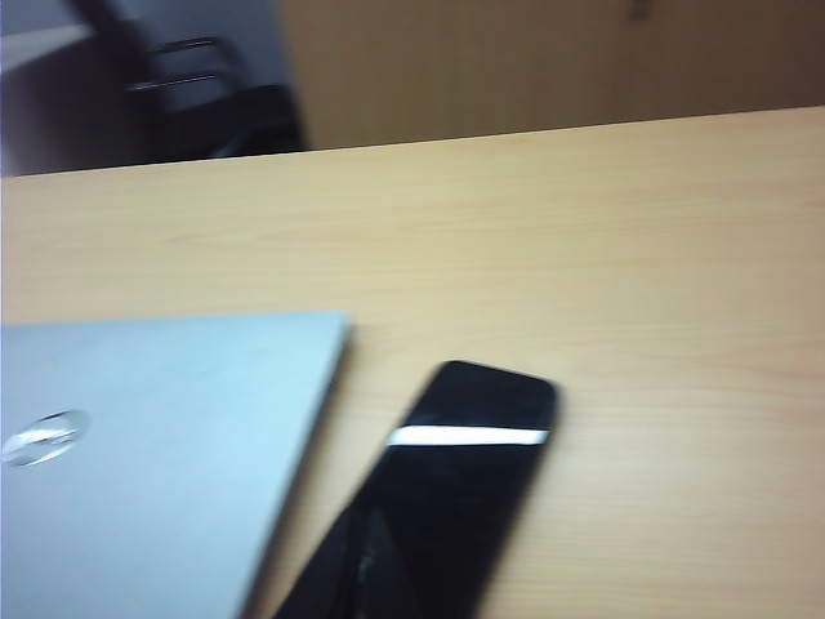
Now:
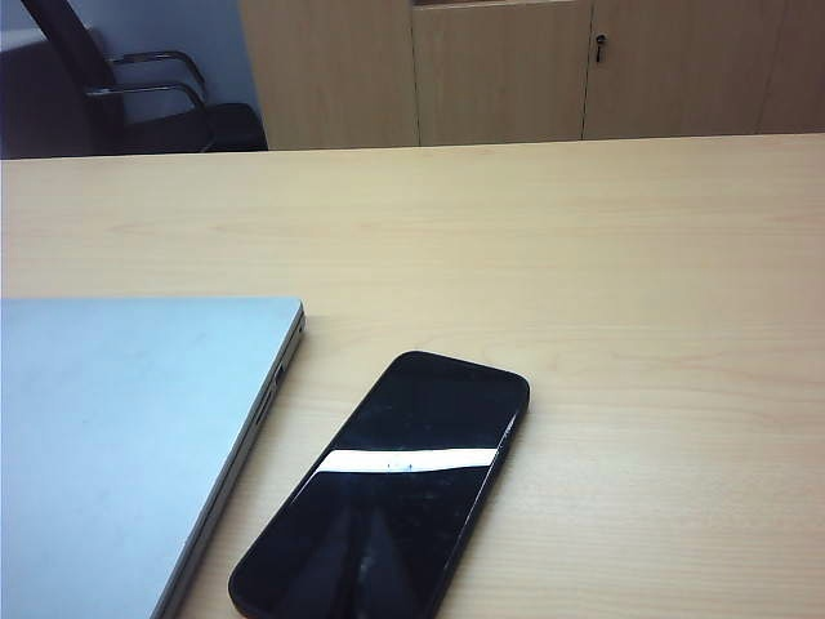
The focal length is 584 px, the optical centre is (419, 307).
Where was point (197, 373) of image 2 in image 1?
[261, 388]
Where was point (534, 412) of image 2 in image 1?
[566, 415]
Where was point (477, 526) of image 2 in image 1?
[514, 525]
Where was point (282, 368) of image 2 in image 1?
[331, 381]
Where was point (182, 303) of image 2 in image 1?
[241, 320]
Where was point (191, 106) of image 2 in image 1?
[226, 92]
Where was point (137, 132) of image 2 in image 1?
[178, 121]
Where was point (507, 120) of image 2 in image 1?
[541, 85]
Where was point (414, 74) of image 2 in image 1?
[445, 45]
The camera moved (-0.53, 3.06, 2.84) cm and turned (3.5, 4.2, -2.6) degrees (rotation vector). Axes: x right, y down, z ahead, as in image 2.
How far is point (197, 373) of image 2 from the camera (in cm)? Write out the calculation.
In image 1: (261, 388)
Lens distortion: small
With the camera's turn undone = (261, 388) rotated by (-3.5, -4.2, 2.6) degrees = (208, 419)
Disparity in y = 419 − 373 = 46 px
Pixels from centre = 419 − 307 = 112 px
Depth = (focal length × move down − pixels from centre × move ahead) ÷ disparity = (584 × 3.06 − 112 × 2.84) ÷ 46 = (1787.04 − 318.08) ÷ 46 = 1468.96 ÷ 46 = 31.9 cm
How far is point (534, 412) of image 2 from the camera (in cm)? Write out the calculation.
In image 1: (566, 415)
Lens distortion: small
With the camera's turn undone = (566, 415) rotated by (-3.5, -4.2, 2.6) degrees = (517, 456)
Disparity in y = 456 − 412 = 44 px
Pixels from centre = 456 − 307 = 149 px
Depth = (focal length × move down − pixels from centre × move ahead) ÷ disparity = (584 × 3.06 − 149 × 2.84) ÷ 44 = (1787.04 − 423.16) ÷ 44 = 1363.88 ÷ 44 = 31.0 cm
